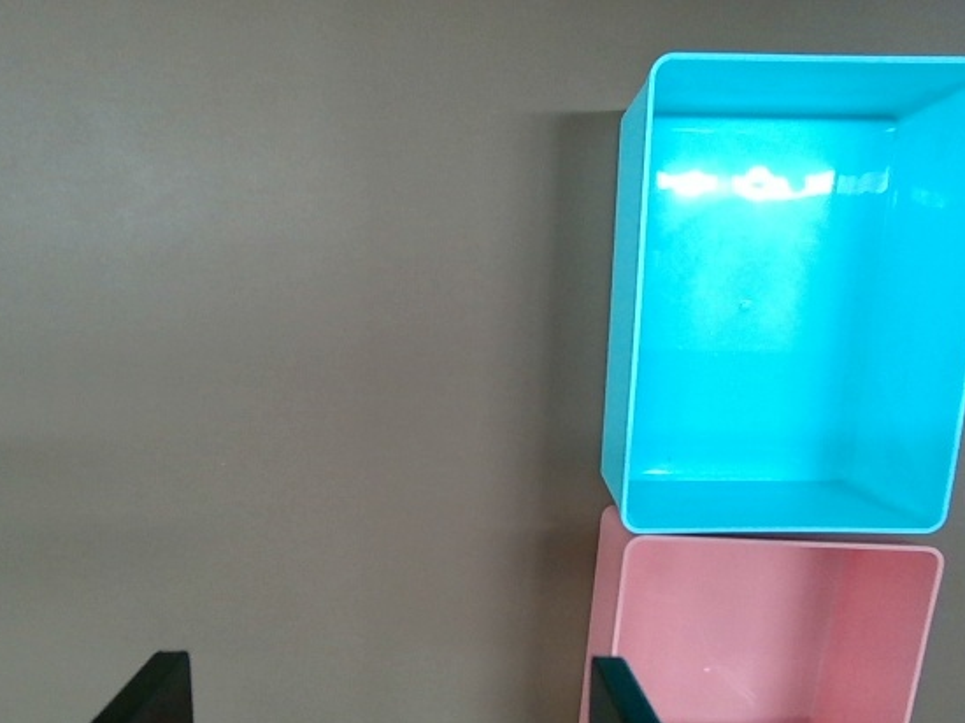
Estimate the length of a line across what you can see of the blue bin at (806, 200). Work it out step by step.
Physical span ~ 32.4 cm
Opposite edges: (788, 530), (815, 57)
Span in pixels = sqrt((815 - 788)**2 + (530 - 57)**2) = 474 px
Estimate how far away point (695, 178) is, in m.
0.54
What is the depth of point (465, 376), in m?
0.57
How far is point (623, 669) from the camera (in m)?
0.14
